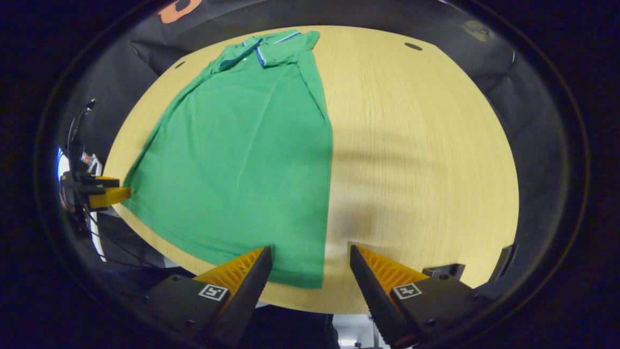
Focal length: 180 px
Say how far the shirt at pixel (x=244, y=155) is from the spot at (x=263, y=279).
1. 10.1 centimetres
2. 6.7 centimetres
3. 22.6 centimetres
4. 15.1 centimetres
4
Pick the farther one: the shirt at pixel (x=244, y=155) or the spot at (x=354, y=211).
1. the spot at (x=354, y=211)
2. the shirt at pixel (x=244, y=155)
2
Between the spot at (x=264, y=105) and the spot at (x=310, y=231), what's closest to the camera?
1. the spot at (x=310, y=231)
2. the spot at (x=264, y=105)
1
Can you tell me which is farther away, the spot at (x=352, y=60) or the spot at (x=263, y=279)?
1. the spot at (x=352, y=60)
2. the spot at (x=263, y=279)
1
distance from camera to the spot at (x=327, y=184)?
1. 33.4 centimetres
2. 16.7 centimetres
2
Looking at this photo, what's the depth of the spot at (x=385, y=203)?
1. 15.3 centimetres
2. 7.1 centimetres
1
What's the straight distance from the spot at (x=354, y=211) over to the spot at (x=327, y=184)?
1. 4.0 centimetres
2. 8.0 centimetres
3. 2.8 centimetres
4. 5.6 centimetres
1
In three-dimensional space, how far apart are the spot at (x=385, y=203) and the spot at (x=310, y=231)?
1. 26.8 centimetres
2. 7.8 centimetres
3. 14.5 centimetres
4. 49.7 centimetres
2
